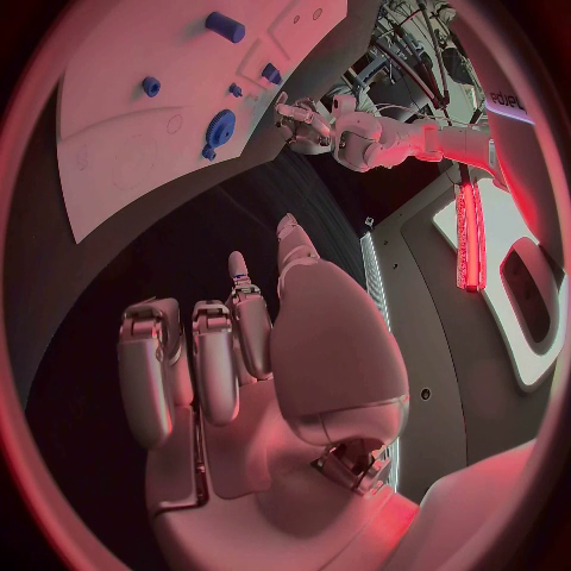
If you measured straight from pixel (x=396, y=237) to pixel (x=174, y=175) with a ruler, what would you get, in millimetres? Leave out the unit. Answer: 3025
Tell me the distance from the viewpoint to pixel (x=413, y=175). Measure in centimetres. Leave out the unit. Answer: 201.1
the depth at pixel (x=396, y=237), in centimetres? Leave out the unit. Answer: 227.1
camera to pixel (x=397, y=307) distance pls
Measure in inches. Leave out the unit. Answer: 70.5
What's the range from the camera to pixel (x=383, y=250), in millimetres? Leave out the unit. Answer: 2438
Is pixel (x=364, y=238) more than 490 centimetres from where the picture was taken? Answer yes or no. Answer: no
